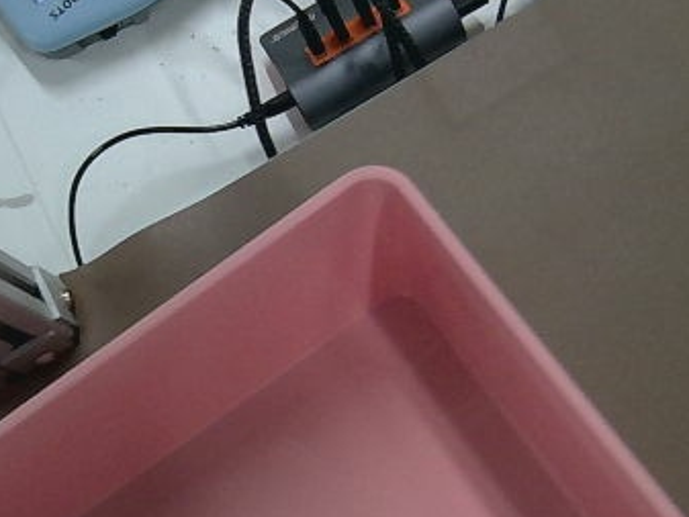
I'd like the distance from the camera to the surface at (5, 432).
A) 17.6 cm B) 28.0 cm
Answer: B
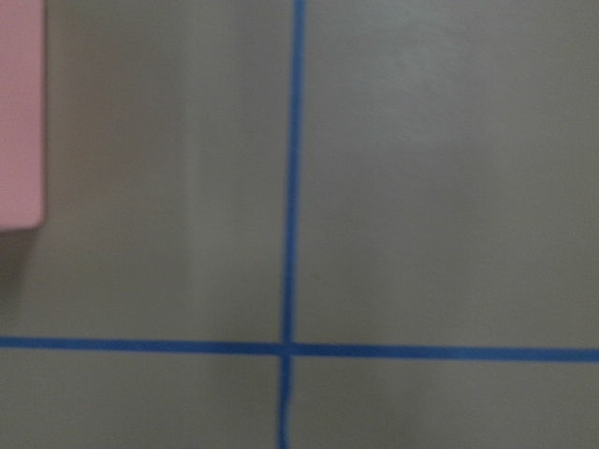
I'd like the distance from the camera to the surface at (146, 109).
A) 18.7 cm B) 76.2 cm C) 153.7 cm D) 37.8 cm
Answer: D
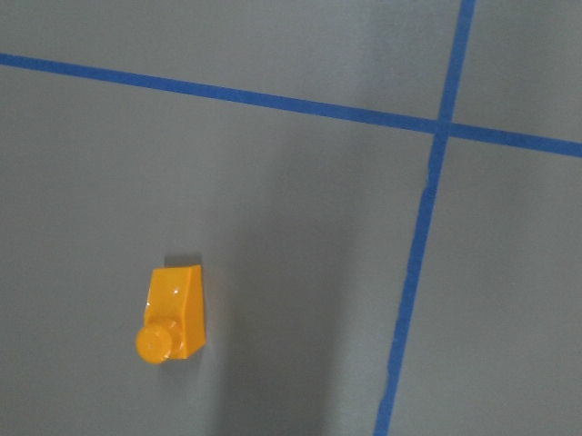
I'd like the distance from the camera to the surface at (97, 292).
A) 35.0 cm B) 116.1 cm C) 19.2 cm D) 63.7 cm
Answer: A
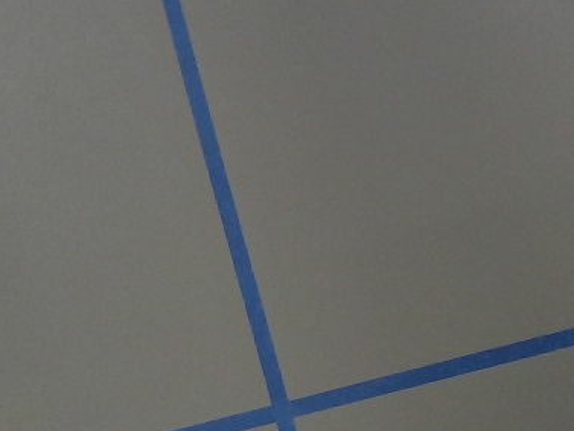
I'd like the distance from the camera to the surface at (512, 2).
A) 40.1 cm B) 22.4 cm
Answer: A
